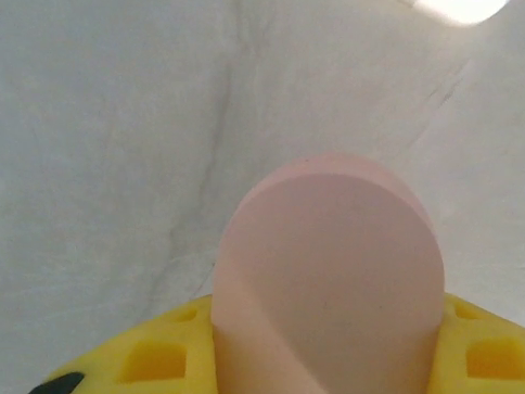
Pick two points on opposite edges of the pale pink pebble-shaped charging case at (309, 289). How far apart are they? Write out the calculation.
Actual size ≈ 3.9 cm
Edges: (214, 289), (443, 289)
Size in the image = 443 − 214 = 229 px
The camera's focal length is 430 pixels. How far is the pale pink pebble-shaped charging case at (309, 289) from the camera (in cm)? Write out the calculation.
Depth = focal length × actual size ÷ size in the image = 430 × 3.9 ÷ 229 = 7.3 cm
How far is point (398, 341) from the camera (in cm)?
7.1
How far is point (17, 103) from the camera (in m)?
0.150
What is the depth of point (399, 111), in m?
0.146
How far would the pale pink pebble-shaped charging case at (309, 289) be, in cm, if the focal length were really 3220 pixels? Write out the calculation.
Depth = focal length × actual size ÷ size in the image = 3220 × 3.9 ÷ 229 = 54.8 cm
